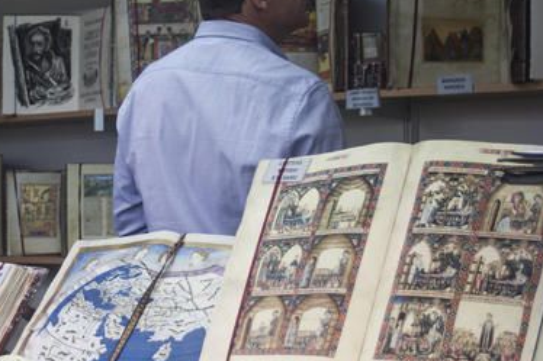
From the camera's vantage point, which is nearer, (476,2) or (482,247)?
(482,247)

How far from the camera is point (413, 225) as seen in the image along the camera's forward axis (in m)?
1.37

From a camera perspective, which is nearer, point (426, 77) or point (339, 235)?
point (339, 235)

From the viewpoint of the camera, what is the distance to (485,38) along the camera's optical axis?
372cm

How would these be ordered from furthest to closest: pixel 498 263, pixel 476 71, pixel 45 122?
pixel 45 122 → pixel 476 71 → pixel 498 263

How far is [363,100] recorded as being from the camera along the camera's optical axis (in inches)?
146

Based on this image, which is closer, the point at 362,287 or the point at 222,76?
the point at 362,287

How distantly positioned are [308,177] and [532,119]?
240cm

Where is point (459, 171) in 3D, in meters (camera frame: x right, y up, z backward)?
(0.20, 0.01, -1.38)

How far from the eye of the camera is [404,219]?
1.39m

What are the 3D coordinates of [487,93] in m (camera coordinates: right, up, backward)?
(0.62, 0.25, -3.69)

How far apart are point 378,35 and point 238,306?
245 centimetres

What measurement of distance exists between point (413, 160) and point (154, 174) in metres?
1.03

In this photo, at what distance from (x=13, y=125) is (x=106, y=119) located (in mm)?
659

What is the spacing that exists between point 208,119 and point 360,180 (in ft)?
2.98

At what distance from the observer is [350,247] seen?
141 cm

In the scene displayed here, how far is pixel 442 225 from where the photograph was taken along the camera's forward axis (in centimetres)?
135

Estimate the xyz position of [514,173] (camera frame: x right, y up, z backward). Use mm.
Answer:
(227, 6, -1190)

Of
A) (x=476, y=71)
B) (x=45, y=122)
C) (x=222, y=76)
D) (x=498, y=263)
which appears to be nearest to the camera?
(x=498, y=263)

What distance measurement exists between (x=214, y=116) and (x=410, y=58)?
1.54 meters

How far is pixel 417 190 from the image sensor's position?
1.40 metres

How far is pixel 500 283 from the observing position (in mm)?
1296

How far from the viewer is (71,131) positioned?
4918mm
